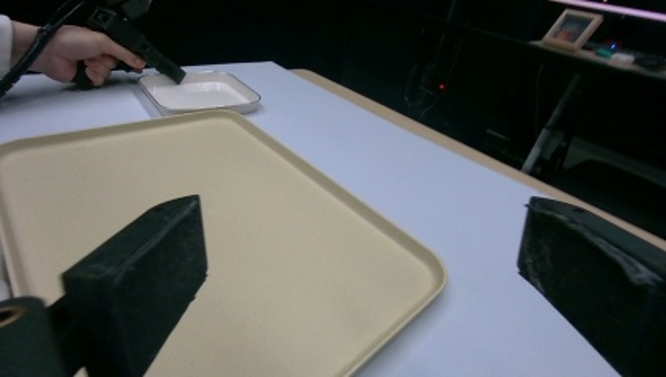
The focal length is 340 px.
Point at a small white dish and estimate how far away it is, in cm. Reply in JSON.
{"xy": [209, 90], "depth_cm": 56.6}
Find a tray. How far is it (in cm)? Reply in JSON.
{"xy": [324, 278], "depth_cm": 27.2}
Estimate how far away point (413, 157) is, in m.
0.480
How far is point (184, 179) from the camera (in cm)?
34.9
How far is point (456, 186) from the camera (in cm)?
43.2
